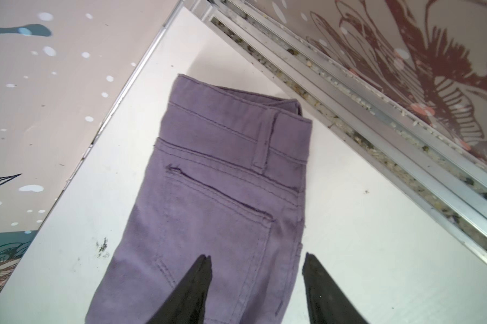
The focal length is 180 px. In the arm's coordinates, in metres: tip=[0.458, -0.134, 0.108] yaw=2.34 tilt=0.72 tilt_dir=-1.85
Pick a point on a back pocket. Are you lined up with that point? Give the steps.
Back pocket: pixel (217, 213)
Spot straight below the gripper: (291, 233)
Gap right in the picture ≈ -0.071 m
Gap up in the picture ≈ 0.014 m
Picture right, in the arm's axes = (cos(yaw), sin(yaw)) = (cos(2.34), sin(2.34)) = (-0.696, 0.718)
Picture up, in the arm's axes = (-sin(yaw), cos(yaw)) = (-0.718, -0.696)
Move = gap right × picture right + gap up × picture up = -0.071 × (-0.696, 0.718) + 0.014 × (-0.718, -0.696) = (0.039, -0.061) m
New position = tip + move = (0.458, -0.134) + (0.039, -0.061) = (0.497, -0.195) m
Distance to move = √(0.039² + (-0.061)²) = 0.072 m
Lined up (within 0.02 m)? 0.072 ≥ 0.02, so no
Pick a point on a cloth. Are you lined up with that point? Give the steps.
Cloth: pixel (223, 197)
Spot straight below the gripper: (291, 233)
Gap right in the picture ≈ -0.063 m
Gap up in the picture ≈ 0.029 m
Picture right, in the arm's axes = (cos(yaw), sin(yaw)) = (cos(2.34), sin(2.34)) = (-0.696, 0.718)
Picture up, in the arm's axes = (-sin(yaw), cos(yaw)) = (-0.718, -0.696)
Move = gap right × picture right + gap up × picture up = -0.063 × (-0.696, 0.718) + 0.029 × (-0.718, -0.696) = (0.023, -0.065) m
New position = tip + move = (0.458, -0.134) + (0.023, -0.065) = (0.481, -0.199) m
Distance to move = √(0.023² + (-0.065)²) = 0.069 m
Lined up (within 0.02 m)? 0.069 ≥ 0.02, so no
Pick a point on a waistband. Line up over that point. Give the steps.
Waistband: pixel (223, 124)
Spot straight below the gripper: (291, 233)
Gap right in the picture ≈ -0.061 m
Gap up in the picture ≈ 0.095 m
Picture right, in the arm's axes = (cos(yaw), sin(yaw)) = (cos(2.34), sin(2.34)) = (-0.696, 0.718)
Picture up, in the arm's axes = (-sin(yaw), cos(yaw)) = (-0.718, -0.696)
Move = gap right × picture right + gap up × picture up = -0.061 × (-0.696, 0.718) + 0.095 × (-0.718, -0.696) = (-0.026, -0.110) m
New position = tip + move = (0.458, -0.134) + (-0.026, -0.110) = (0.432, -0.244) m
Distance to move = √((-0.026)² + (-0.110)²) = 0.113 m
Lined up to begin with (within 0.02 m)? 0.113 ≥ 0.02, so no
